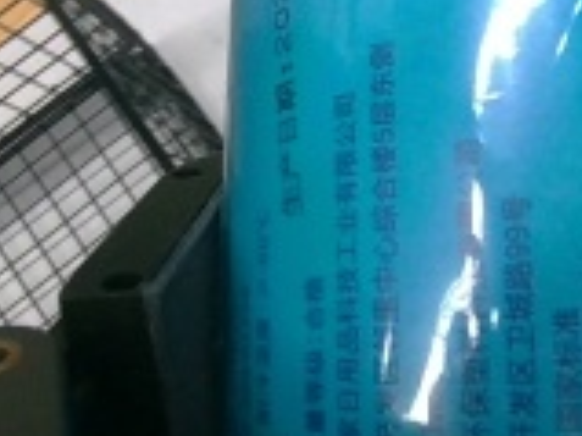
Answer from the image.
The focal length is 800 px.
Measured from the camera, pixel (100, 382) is 3 in away.
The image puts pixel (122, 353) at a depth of 3 in.
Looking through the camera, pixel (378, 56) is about 3 in away.
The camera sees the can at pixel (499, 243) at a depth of 3 in.
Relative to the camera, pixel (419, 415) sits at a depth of 3 in.
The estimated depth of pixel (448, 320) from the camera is 3 in.
